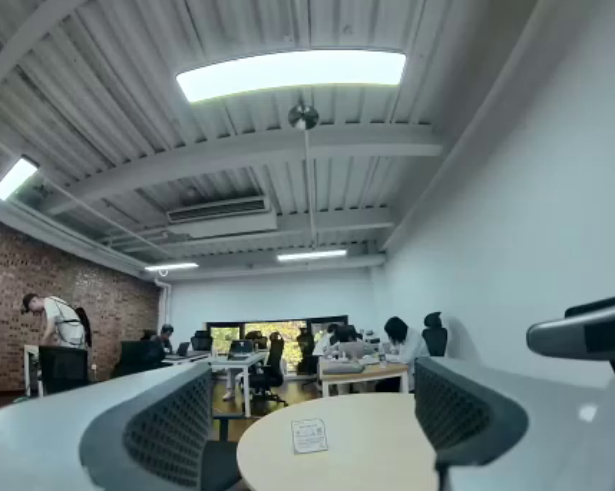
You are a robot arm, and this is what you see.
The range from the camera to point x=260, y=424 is eighty-one centimetres.
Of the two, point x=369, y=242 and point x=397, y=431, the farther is point x=369, y=242.
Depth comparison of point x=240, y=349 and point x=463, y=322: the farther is point x=240, y=349.
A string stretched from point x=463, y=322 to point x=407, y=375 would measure eighty-three centimetres.
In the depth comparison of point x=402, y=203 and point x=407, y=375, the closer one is point x=407, y=375.
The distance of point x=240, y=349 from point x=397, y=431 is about three hundred twelve centimetres.
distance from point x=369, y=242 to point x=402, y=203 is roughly one hundred ninety-five centimetres
